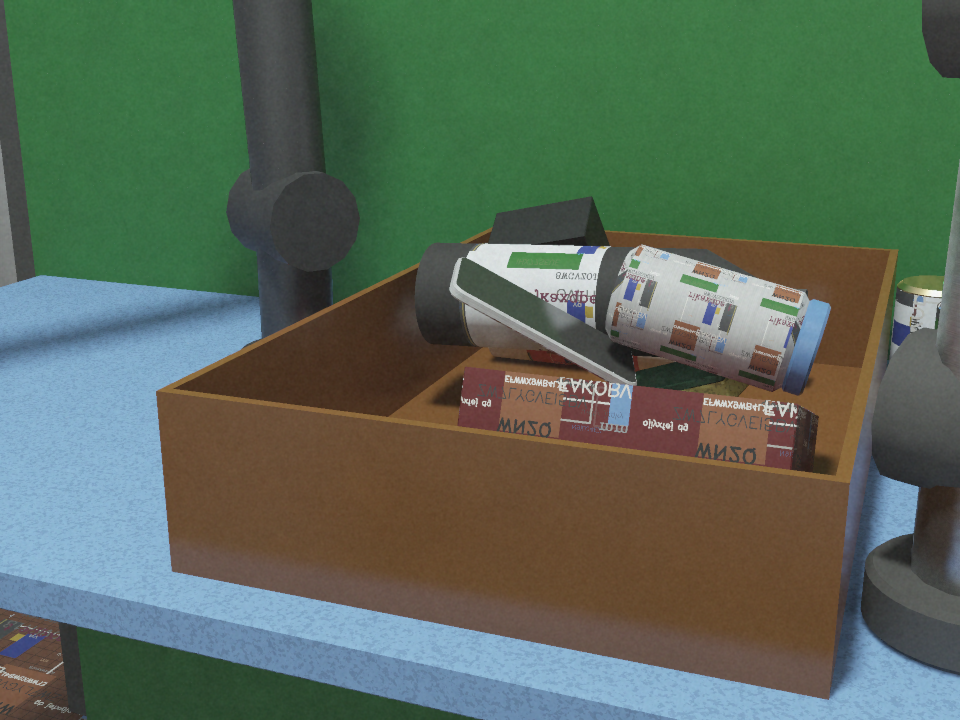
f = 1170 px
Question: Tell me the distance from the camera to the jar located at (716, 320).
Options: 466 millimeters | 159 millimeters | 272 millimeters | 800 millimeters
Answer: 800 millimeters

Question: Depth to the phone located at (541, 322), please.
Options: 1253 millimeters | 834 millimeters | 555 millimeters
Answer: 834 millimeters

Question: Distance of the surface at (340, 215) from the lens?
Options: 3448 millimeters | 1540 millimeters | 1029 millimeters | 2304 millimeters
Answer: 1029 millimeters

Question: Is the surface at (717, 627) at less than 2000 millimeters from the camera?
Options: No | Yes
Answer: Yes

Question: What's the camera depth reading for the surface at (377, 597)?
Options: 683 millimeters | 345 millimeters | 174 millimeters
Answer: 683 millimeters

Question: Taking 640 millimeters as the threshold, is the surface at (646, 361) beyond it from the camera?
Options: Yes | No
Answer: Yes

